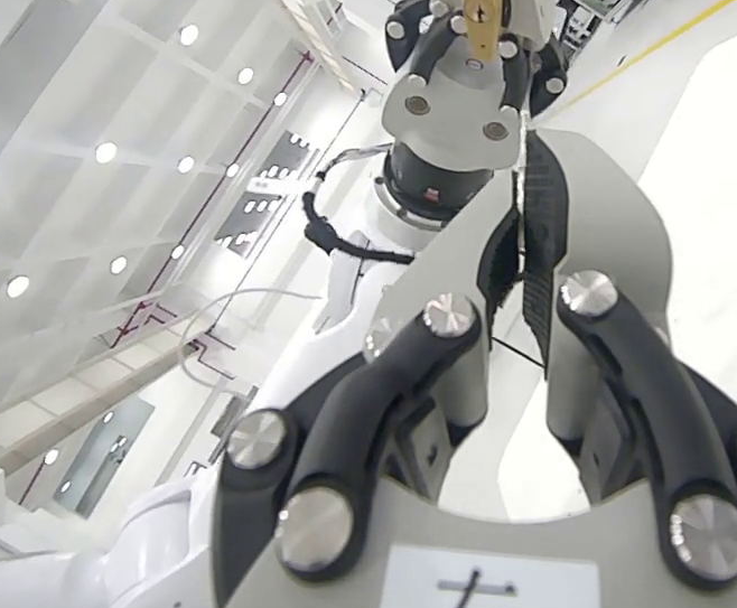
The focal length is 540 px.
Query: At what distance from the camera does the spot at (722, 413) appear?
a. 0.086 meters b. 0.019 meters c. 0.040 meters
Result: a
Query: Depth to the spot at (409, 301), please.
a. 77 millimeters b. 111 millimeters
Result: b
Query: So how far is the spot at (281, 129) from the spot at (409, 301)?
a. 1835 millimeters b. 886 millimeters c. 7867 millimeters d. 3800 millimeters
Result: c
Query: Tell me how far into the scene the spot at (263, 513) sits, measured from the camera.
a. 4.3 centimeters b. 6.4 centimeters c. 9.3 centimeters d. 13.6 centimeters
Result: c
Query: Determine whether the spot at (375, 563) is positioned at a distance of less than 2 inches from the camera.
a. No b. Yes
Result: a
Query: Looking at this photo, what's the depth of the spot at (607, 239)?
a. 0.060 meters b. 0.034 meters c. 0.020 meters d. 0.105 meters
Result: d
